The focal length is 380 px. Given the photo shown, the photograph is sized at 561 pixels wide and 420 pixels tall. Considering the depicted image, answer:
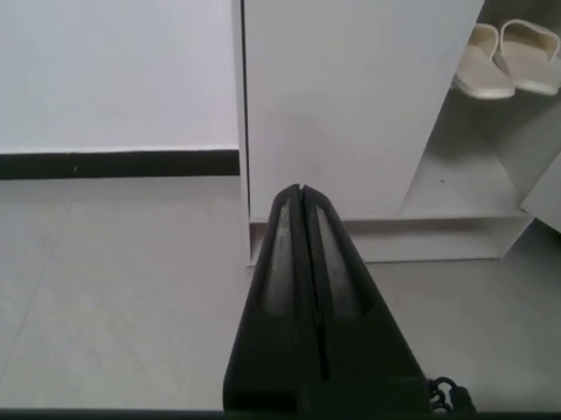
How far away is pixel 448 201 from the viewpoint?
601 millimetres

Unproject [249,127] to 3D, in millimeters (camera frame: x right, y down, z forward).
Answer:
(-37, -96, 443)

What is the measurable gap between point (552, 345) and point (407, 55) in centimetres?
51.2

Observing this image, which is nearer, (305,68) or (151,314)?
(305,68)

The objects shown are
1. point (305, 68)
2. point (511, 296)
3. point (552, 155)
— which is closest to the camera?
point (305, 68)

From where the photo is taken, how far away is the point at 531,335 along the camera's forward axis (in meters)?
0.602

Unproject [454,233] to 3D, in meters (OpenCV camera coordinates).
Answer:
(0.318, 0.044, 0.703)

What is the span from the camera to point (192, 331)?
573 millimetres

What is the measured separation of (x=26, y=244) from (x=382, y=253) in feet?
2.075

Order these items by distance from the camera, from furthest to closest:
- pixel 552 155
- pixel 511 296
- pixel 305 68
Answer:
1. pixel 511 296
2. pixel 552 155
3. pixel 305 68

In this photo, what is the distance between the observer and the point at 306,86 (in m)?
0.415

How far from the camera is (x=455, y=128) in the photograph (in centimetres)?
70.5

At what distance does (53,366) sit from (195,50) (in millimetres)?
526

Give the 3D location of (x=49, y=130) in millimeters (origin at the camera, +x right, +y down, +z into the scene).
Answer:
(-426, -148, 683)

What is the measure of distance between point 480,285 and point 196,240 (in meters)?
0.501

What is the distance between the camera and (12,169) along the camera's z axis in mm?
717

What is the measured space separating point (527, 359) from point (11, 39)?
936 mm

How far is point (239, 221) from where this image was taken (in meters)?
0.711

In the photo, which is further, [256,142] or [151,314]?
[151,314]

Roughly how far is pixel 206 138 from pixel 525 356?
645 mm

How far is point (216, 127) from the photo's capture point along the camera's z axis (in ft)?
2.328

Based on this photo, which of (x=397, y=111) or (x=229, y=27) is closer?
(x=397, y=111)

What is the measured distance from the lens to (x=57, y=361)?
0.533m
